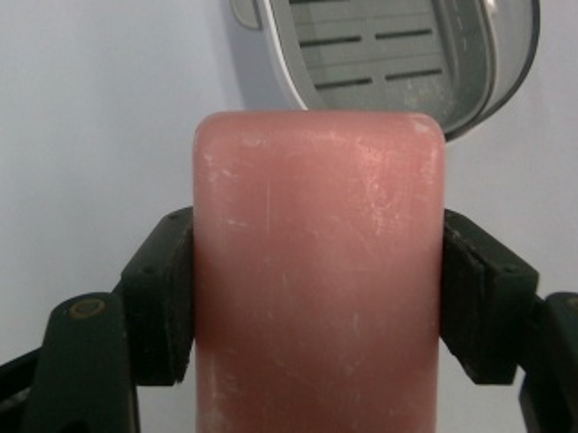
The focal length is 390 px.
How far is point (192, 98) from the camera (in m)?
0.185
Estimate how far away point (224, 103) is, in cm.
18.4
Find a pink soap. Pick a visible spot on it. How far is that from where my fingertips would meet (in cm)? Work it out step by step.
Where the fingertips would meet: at (310, 239), depth ≈ 11.2 cm
Pink soap: at (318, 181), depth ≈ 7.7 cm
Ahead = object depth - fingertip depth = 7.7 - 11.2 = -3.5 cm
Right of the fingertips ≈ -0.1 cm
Down from the fingertips ≈ -1.3 cm
Distance = sqrt(ahead^2 + right^2 + down^2) = sqrt((-3.5)^2 + (-0.1)^2 + (-1.3)^2) = 3.7 cm
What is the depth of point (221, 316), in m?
0.081
